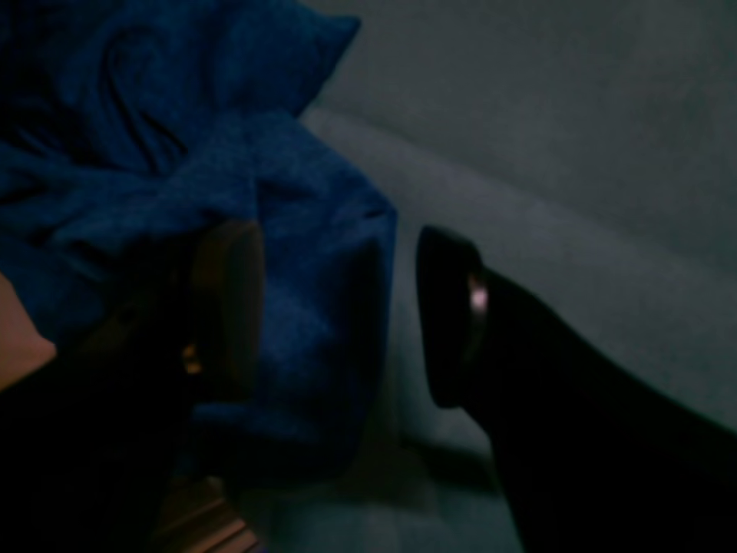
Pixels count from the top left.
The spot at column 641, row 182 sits twelve centimetres from the camera.
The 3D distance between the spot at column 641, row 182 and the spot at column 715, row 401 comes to six centimetres.
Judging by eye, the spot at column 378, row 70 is sixteen centimetres from the camera.
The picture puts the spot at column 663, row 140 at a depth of twelve centimetres.
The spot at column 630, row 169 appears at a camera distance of thirteen centimetres.
